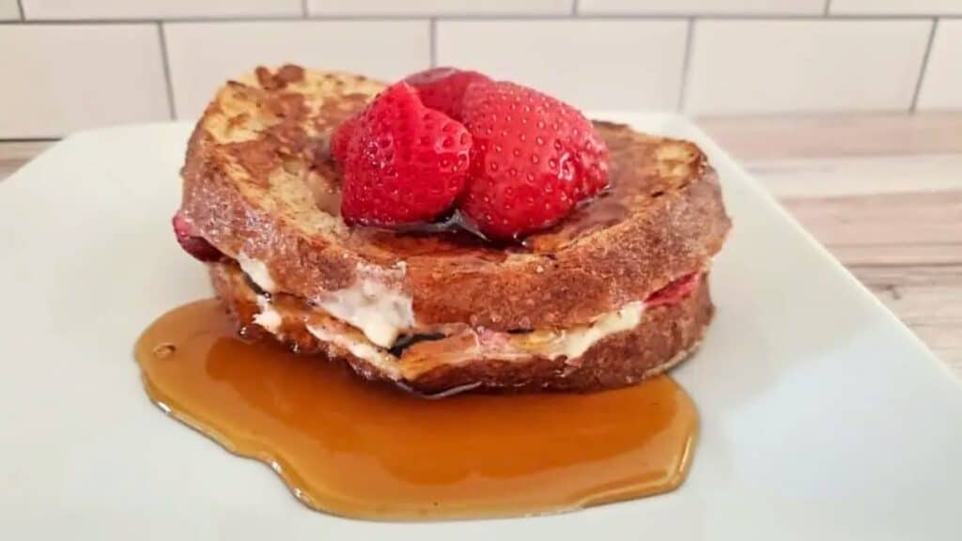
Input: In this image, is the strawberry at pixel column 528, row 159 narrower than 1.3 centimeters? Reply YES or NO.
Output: NO
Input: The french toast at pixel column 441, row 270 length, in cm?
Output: 11.8 centimeters
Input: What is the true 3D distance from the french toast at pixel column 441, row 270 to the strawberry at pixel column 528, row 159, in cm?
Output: 3.0 centimeters
